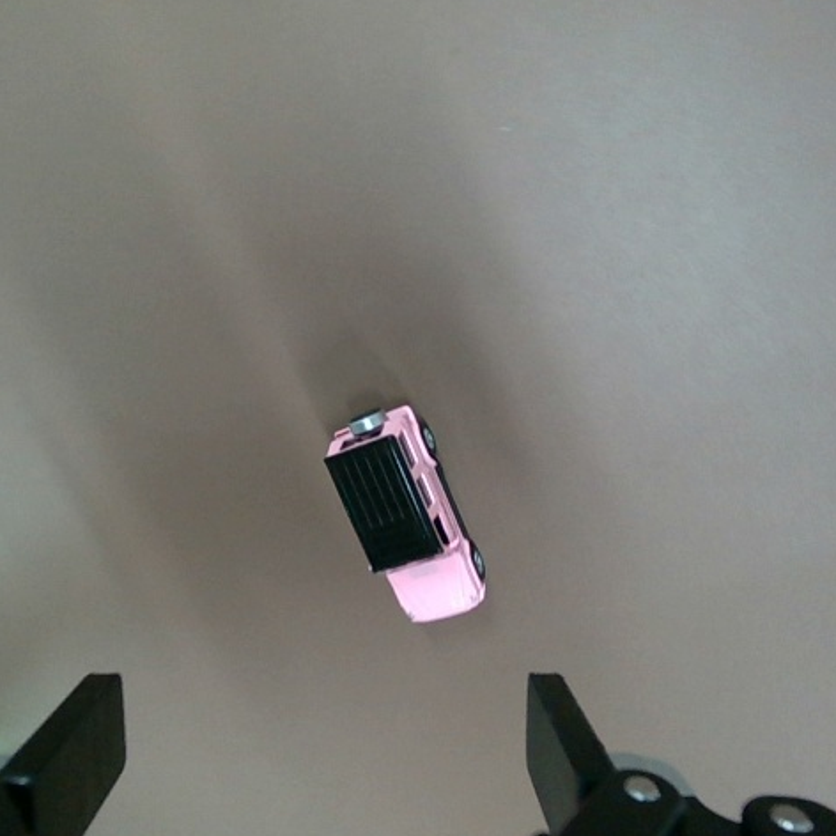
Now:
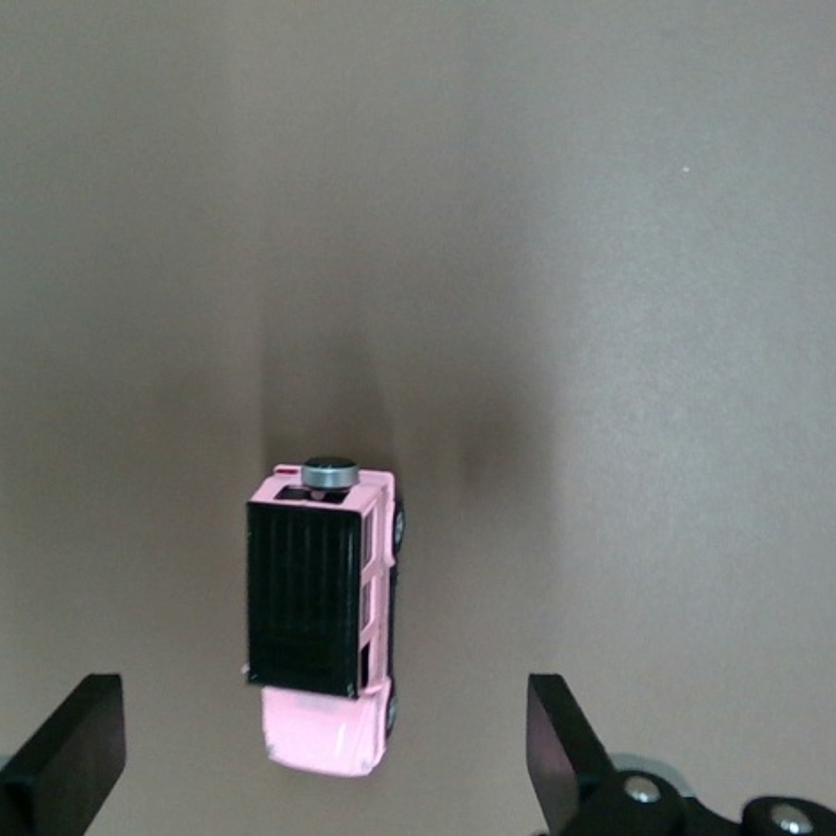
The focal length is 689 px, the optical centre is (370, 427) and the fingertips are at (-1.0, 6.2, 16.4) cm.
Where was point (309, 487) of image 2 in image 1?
[358, 435]
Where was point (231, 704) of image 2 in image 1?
[374, 599]
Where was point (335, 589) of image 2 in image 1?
[399, 488]
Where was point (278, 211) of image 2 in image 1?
[263, 272]
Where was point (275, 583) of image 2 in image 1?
[362, 501]
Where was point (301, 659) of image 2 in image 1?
[397, 540]
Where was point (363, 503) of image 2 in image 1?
[394, 429]
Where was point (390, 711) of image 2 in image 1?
[477, 560]
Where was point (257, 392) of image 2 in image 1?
[303, 393]
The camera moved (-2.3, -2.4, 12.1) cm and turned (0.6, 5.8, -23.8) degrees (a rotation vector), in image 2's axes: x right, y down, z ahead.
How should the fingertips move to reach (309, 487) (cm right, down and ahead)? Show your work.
In image 1: (358, 435)
Lens distortion: small
With the camera's turn undone = (358, 435) rotated by (-0.6, -5.8, 23.8) degrees = (286, 422)
Parallax in y = 422 - 487 = -65 px
Pixels from centre = 422 - 427 = -5 px
Depth = (focal length * move down - pixels from centre * move ahead) / parallax = (689 * (-2.4) - (-5) * 12.1) / (-65) = (-1653.6 - (-60.5)) / (-65) = -1593.1 / (-65) = 24.5 cm
Right of the camera = (x - centre x) * depth / focal length = (309 - 370) * 24.5 / 689 = -2.2 cm
Down from the camera = (y - centre y) * depth / focal length = (487 - 427) * 24.5 / 689 = 2.1 cm
Offset = (right, down, depth) - fingertips = (-2.2, 2.1, 24.5) - (-1.0, 6.2, 16.4) = (-1.2, -4.1, 8.1) cm
Between the fingers? no
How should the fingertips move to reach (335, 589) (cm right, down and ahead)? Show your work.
In image 1: (399, 488)
Lens distortion: small
With the camera's turn undone = (399, 488) rotated by (-0.6, -5.8, 23.8) degrees = (302, 487)
Parallax in y = 487 - 589 = -102 px
Pixels from centre = 487 - 427 = 60 px
Depth = (focal length * move down - pixels from centre * move ahead) / parallax = (689 * (-2.4) - 60 * 12.1) / (-102) = (-1653.6 - 726) / (-102) = -2379.6 / (-102) = 23.3 cm
Right of the camera = (x - centre x) * depth / focal length = (335 - 370) * 23.3 / 689 = -1.2 cm
Down from the camera = (y - centre y) * depth / focal length = (589 - 427) * 23.3 / 689 = 5.5 cm
Offset = (right, down, depth) - fingertips = (-1.2, 5.5, 23.3) - (-1.0, 6.2, 16.4) = (-0.2, -0.7, 6.9) cm
Between the fingers? no
